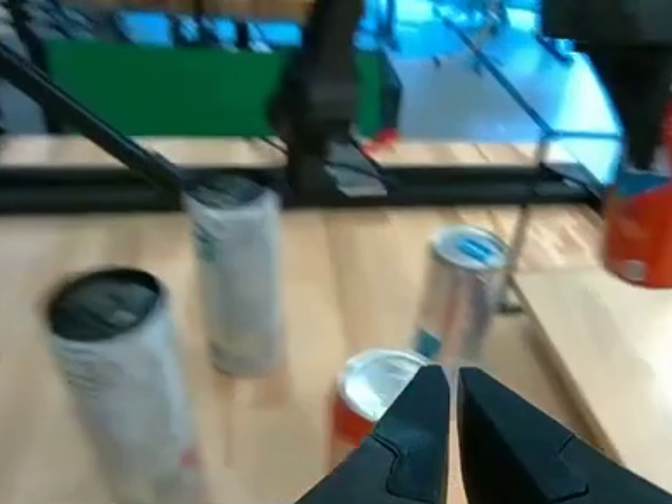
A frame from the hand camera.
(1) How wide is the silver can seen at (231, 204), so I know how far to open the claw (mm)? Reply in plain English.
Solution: Edge to edge, the silver can seen at (231, 204) spans 56 millimetres.
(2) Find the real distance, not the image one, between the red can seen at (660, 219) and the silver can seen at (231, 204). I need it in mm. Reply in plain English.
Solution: The Euclidean distance from the red can seen at (660, 219) to the silver can seen at (231, 204) measures 263 millimetres.
